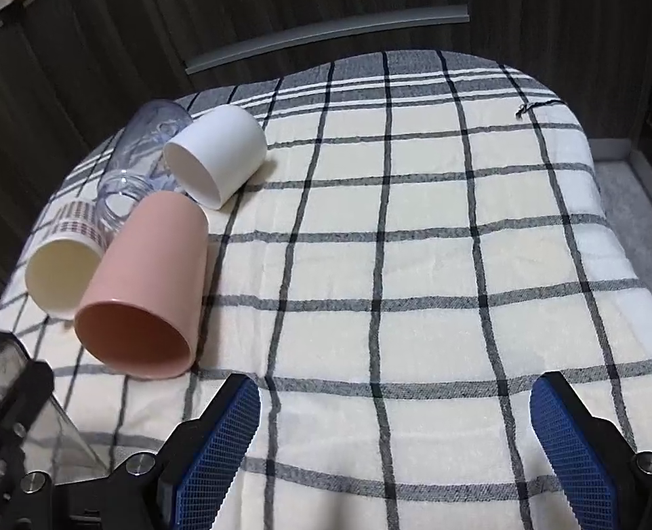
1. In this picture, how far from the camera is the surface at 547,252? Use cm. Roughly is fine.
Approximately 22 cm.
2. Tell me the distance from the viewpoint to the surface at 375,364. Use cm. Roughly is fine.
21 cm, roughly.
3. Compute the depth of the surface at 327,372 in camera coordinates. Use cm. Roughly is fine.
It's 22 cm away.
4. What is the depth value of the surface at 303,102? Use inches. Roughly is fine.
Somewhere near 16 in.
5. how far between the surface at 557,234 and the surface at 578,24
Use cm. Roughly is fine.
~67 cm
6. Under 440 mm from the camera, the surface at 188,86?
No
